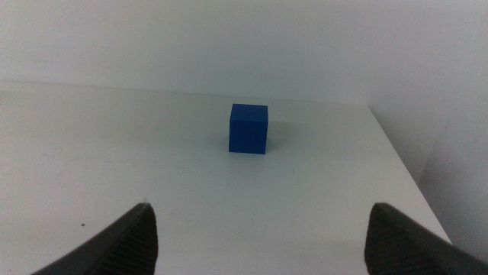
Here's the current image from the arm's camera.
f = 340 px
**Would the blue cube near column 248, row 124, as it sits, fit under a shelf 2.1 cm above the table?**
no

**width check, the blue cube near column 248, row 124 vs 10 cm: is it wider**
no

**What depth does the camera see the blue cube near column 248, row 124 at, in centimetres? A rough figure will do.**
45

